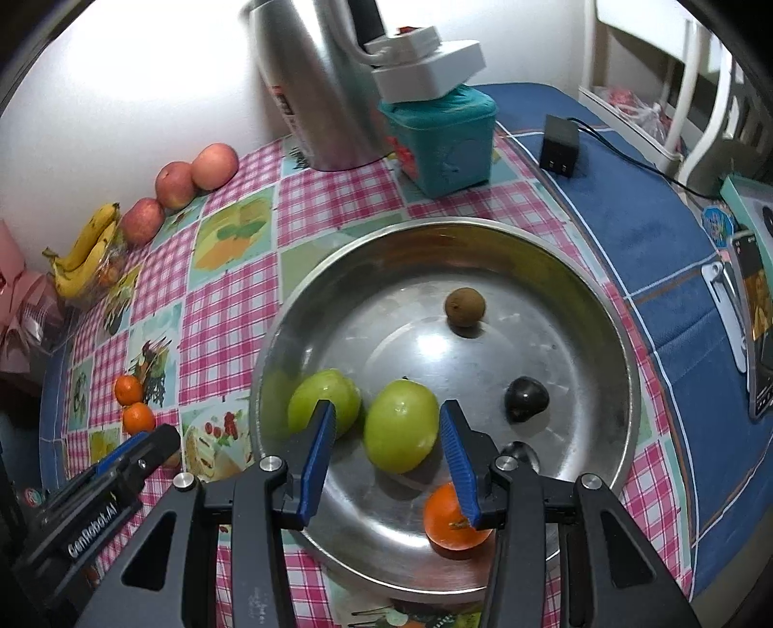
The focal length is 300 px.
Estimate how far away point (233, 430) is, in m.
0.196
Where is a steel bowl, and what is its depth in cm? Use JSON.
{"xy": [366, 315], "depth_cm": 20.7}
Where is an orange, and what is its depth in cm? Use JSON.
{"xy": [447, 526], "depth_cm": 11.9}
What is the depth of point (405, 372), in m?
0.187
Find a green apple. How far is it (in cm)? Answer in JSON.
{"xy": [404, 417], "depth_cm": 14.0}
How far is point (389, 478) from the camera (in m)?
0.163
